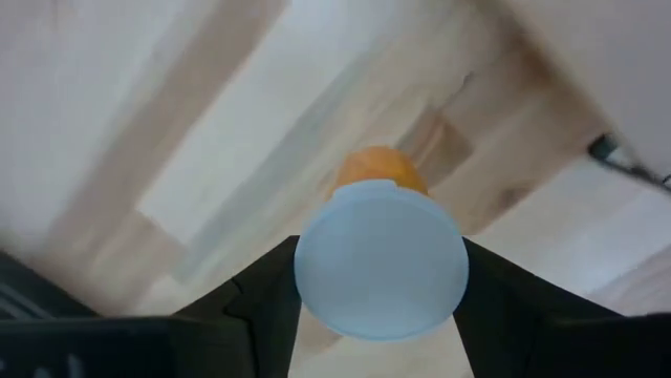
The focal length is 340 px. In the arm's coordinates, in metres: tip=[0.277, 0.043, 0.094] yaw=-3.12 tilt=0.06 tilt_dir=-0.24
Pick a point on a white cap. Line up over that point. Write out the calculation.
White cap: pixel (380, 259)
Going straight down, the gripper lands at: (370, 251)
Gap right in the picture ≈ 0.001 m
Gap up in the picture ≈ 0.011 m (measured in the arm's xy plane; from this camera angle, the point appears below the landing spot)
Picture right, in the arm's axes = (cos(yaw), sin(yaw)) = (cos(-3.12), sin(-3.12)) = (-1.000, -0.022)
Picture up, in the arm's axes = (-sin(yaw), cos(yaw)) = (0.022, -1.000)
Move = gap right × picture right + gap up × picture up = 0.001 × (-1.000, -0.022) + 0.011 × (0.022, -1.000) = (-0.001, -0.011) m
Goal = tip + move = (0.277, 0.043) + (-0.001, -0.011) = (0.276, 0.032) m
Length of the move = √((-0.001)² + (-0.011)²) = 0.011 m
Lined up already (within 0.02 m)? 0.011 < 0.02, so yes
